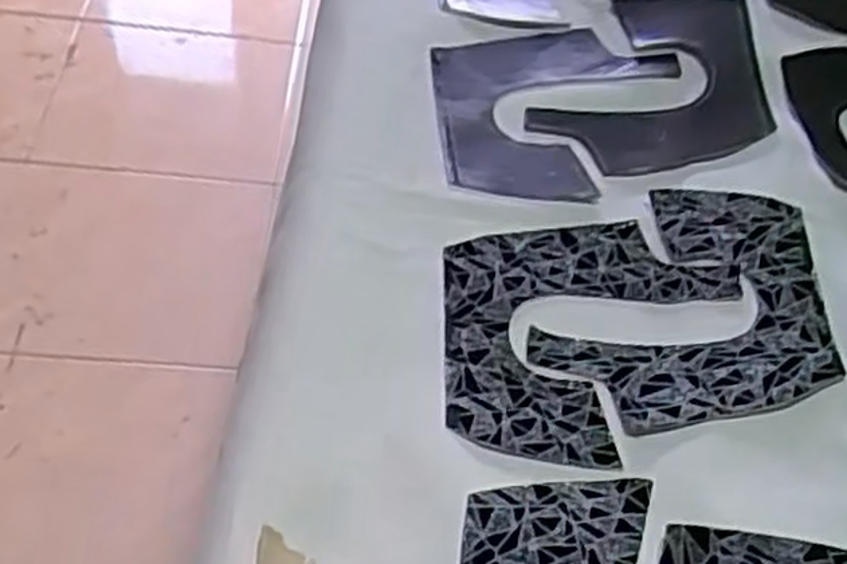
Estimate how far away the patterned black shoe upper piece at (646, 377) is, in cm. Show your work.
Endpoints: (444, 382), (819, 285)
Physical size ≈ 23.5 cm
Apparent size = √((819 − 444)² + (382 − 285)²) = 387 px
Focal length ≈ 1010 px
Distance from the camera = focal length × physical size / apparent size = 1010 × 23.5 / 387 = 61.3 cm
